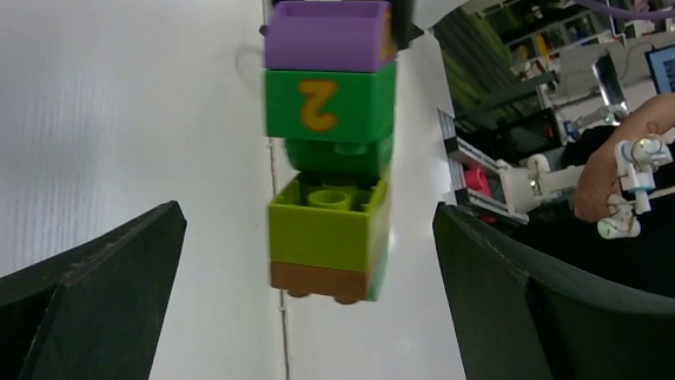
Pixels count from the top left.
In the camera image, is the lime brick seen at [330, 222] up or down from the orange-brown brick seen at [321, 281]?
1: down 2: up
2
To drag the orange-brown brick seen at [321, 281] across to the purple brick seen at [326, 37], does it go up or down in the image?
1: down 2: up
2
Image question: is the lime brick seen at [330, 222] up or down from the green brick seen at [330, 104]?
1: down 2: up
1
